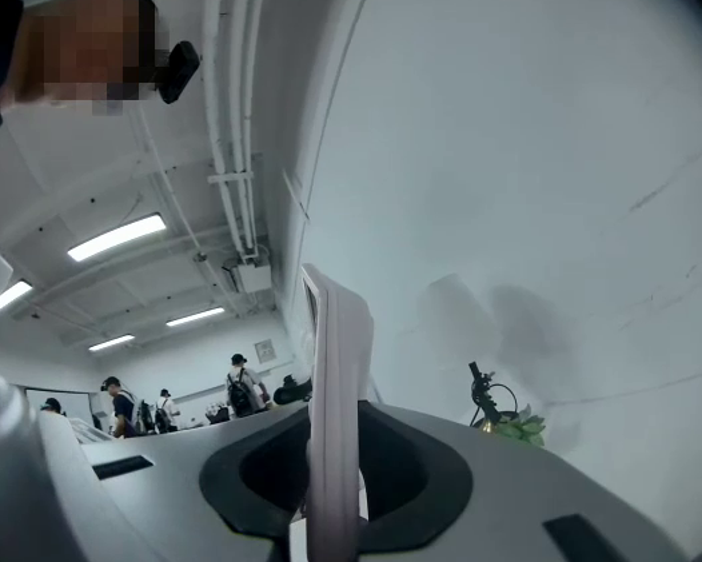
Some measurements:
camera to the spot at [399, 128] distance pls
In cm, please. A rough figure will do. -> 56 centimeters
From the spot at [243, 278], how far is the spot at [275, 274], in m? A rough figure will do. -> 0.87 meters
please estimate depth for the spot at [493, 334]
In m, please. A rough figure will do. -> 0.33 meters
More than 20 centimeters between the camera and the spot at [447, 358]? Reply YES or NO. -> YES
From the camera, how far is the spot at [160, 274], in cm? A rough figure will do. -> 283 centimeters
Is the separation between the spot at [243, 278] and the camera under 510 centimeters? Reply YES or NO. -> YES
